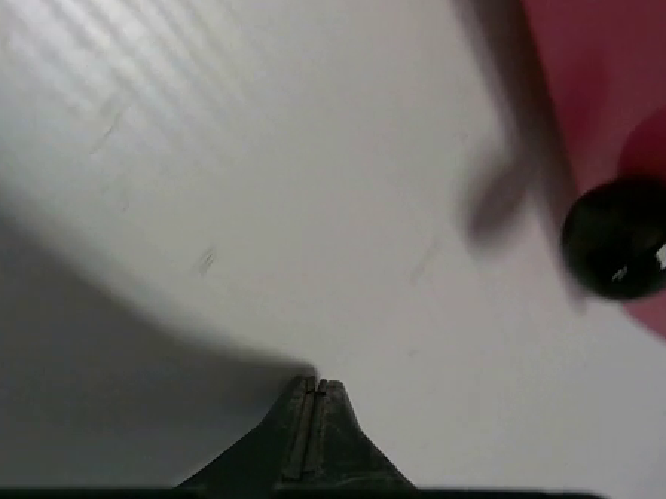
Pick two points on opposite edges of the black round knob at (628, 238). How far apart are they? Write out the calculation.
Physical span ≈ 2.9 cm
Edge pixels: (628, 177), (628, 299)
Span in the image = 299 − 177 = 122 px
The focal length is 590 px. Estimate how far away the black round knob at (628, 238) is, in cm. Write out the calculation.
Distance = focal length × physical span ÷ span in the image = 590 × 2.9 ÷ 122 = 14.0 cm
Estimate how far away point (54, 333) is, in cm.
10.6
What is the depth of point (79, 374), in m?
0.113
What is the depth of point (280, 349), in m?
0.144
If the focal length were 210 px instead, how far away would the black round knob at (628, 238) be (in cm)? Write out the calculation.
Distance = focal length × physical span ÷ span in the image = 210 × 2.9 ÷ 122 = 5.0 cm
